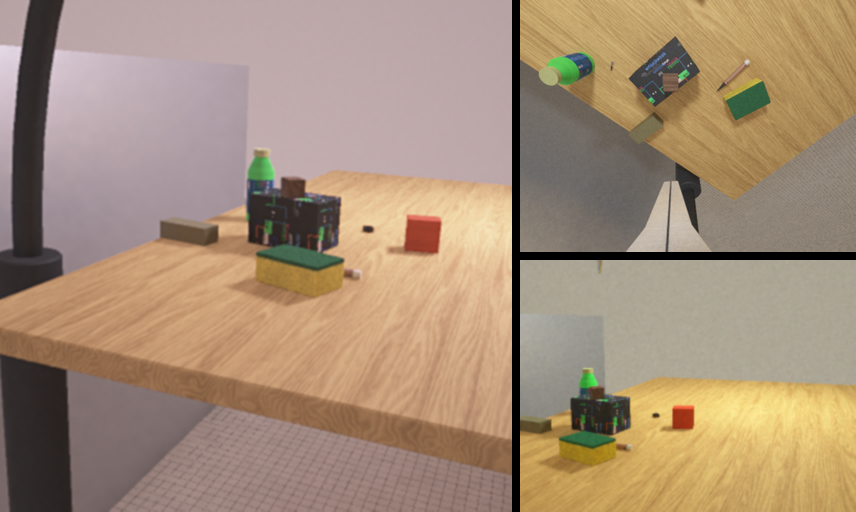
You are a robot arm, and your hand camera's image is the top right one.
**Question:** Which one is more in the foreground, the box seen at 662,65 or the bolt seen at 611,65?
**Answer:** The box

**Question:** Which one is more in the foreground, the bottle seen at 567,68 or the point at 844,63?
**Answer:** The bottle seen at 567,68

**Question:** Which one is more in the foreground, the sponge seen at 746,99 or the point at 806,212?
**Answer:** The sponge seen at 746,99

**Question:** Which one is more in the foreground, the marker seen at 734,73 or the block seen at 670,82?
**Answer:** The block

